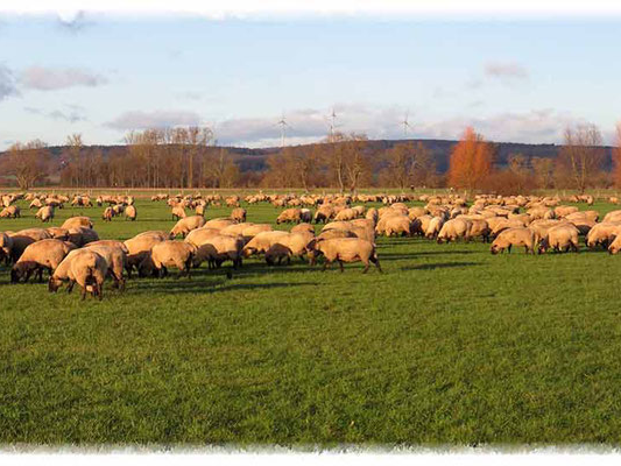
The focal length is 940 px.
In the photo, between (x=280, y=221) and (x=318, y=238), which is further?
(x=280, y=221)

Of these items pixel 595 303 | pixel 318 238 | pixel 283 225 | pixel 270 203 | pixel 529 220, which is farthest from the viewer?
pixel 270 203

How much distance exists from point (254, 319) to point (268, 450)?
6198 mm

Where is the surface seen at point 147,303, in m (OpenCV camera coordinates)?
(-2.74, 1.18, 15.53)

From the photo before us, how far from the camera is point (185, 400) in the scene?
9348mm

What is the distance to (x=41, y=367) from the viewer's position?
34.6 feet

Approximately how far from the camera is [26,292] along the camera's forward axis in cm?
1655

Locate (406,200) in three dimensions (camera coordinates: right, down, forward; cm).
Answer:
(738, -255, 7691)

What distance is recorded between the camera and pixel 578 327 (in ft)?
46.2

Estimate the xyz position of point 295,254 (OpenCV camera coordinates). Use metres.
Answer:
(-0.40, 0.52, 22.86)

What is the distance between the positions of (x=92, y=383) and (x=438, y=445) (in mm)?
3742

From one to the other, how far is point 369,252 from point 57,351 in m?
11.0

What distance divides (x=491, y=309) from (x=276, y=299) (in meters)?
3.52

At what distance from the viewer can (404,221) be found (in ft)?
110

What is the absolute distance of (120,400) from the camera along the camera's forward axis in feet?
30.4

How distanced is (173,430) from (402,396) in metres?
2.57

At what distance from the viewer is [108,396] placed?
369 inches

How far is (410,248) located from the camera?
2874 cm

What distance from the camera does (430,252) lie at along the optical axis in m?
27.4

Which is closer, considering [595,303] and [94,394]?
[94,394]

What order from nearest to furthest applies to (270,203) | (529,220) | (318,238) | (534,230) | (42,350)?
(42,350) < (318,238) < (534,230) < (529,220) < (270,203)

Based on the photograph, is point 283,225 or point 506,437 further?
point 283,225

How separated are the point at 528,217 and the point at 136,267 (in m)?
23.7
